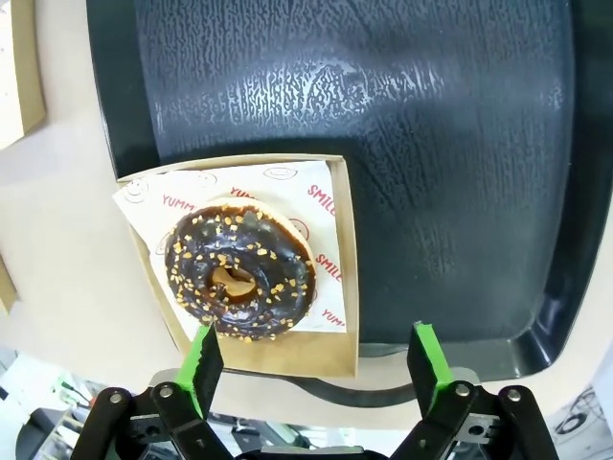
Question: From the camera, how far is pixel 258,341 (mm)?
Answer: 229 millimeters

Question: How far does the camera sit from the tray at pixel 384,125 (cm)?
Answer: 17.1 centimeters

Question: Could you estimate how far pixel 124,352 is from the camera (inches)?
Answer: 12.5 inches

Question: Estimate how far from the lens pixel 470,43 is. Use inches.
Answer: 5.6 inches

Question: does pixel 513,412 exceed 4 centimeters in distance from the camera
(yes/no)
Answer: yes

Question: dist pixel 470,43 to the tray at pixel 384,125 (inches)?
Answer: 2.5 inches

